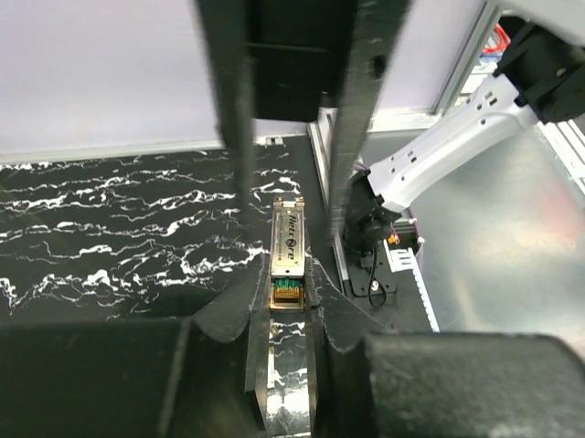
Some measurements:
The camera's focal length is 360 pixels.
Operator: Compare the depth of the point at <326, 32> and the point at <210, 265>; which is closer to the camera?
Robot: point at <326, 32>
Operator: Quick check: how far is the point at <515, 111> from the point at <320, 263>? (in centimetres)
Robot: 34.9
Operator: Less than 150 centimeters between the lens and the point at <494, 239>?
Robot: Yes
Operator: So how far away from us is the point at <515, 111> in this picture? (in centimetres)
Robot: 36.7
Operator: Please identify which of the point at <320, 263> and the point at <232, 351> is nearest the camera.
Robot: point at <232, 351>
